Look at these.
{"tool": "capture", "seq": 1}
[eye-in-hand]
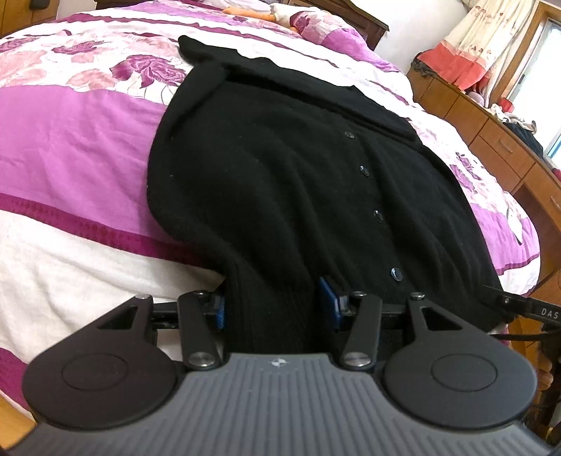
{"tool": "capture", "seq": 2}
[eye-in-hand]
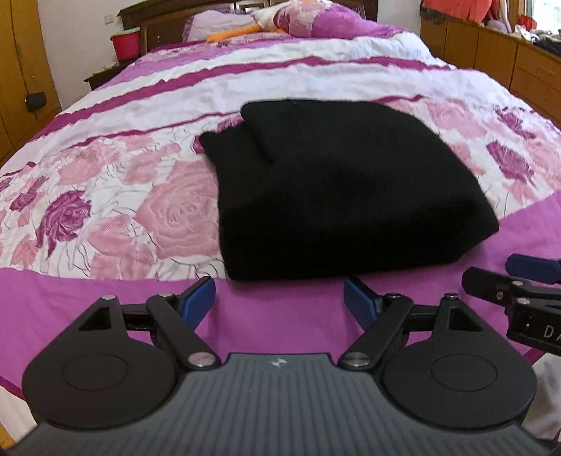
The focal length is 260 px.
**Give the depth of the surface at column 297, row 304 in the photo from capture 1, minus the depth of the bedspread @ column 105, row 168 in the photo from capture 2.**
-14.5 cm

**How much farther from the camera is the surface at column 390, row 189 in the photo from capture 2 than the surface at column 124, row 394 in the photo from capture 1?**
11.0 cm

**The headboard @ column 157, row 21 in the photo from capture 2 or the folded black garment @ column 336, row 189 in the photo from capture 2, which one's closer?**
the folded black garment

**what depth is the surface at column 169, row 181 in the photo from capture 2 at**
approx. 25.4 cm

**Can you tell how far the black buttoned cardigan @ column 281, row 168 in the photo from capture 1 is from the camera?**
approx. 19.6 cm

